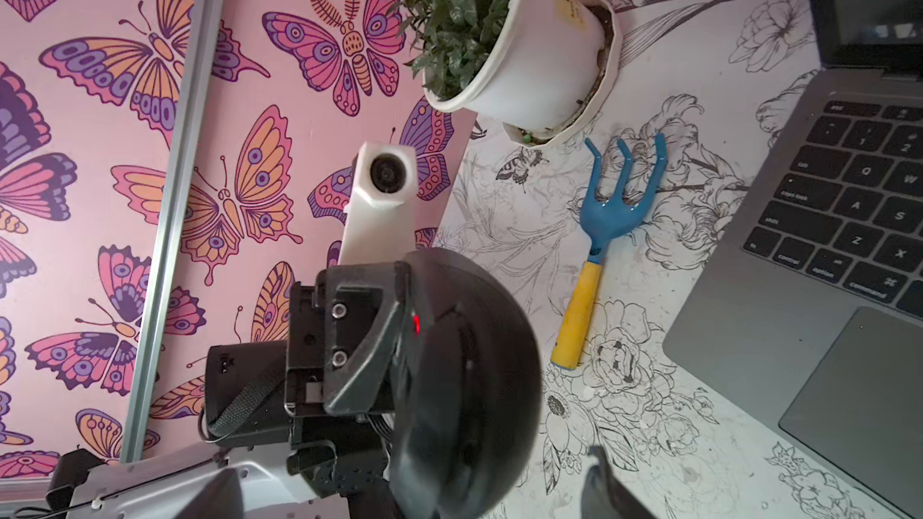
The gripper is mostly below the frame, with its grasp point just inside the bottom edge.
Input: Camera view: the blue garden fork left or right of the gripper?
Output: From what I can see, right.
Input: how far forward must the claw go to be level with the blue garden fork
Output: Roughly 308 millimetres ahead of the tips.
